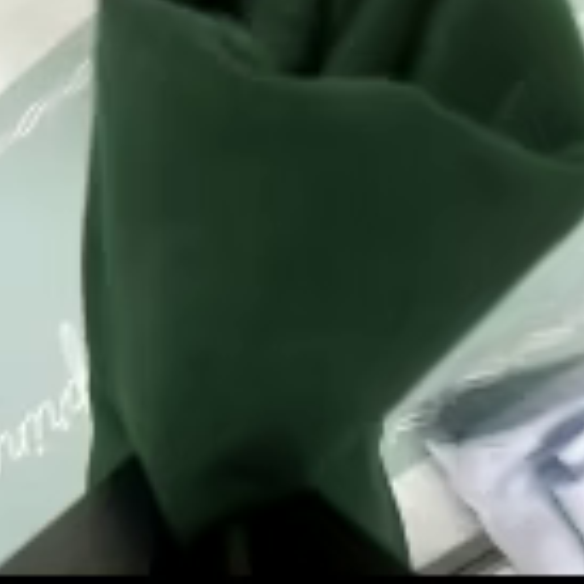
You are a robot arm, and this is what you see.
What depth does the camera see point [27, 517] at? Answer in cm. 53.3 cm.
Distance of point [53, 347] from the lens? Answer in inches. 20.1 in.
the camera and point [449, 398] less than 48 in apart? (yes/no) Yes.
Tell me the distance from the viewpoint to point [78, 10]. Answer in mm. 477 mm.
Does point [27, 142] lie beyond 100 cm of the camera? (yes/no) No.
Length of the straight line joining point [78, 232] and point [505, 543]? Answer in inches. 10.4 in.
